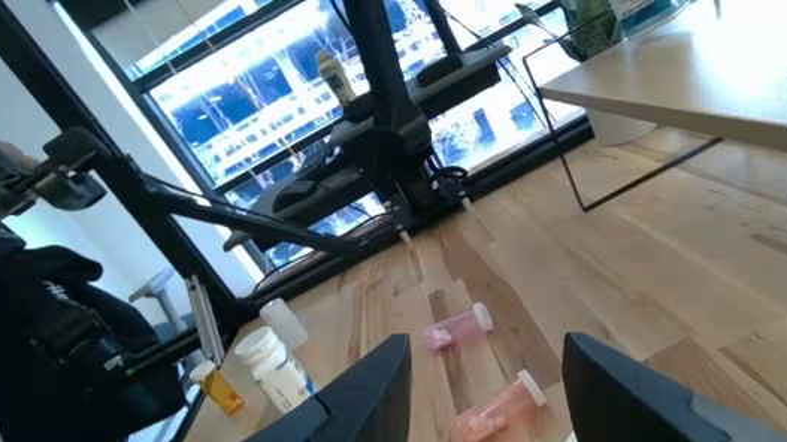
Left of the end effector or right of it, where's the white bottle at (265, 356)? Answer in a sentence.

To center on the white bottle at (265, 356), the arm must translate left.

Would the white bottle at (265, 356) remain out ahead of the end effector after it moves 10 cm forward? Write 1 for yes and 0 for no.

1

